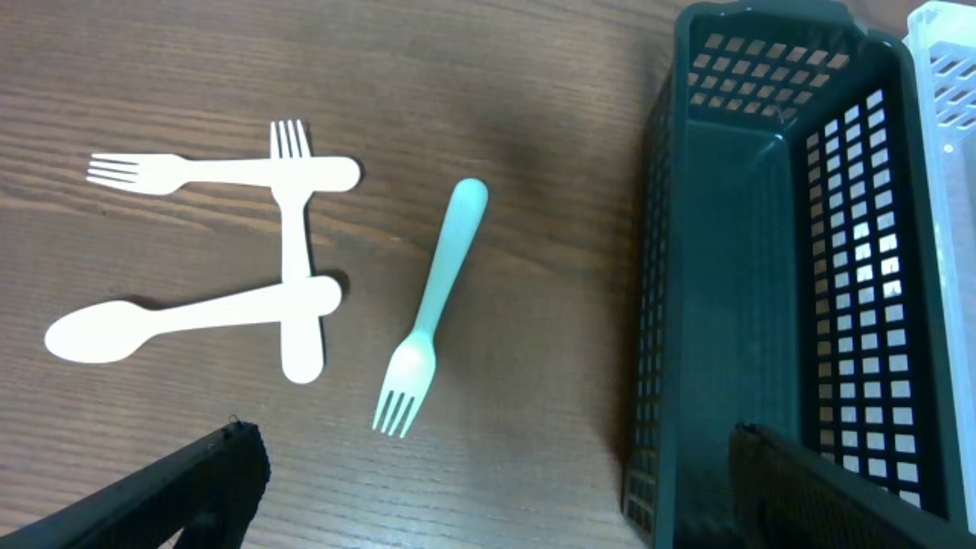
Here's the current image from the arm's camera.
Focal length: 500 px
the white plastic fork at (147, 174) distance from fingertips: 31.2 cm
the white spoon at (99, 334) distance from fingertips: 27.8 cm
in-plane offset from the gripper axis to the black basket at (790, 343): right by 18.4 cm and down by 9.8 cm
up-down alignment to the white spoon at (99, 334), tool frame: down by 7.7 cm
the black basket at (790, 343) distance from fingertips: 27.7 cm
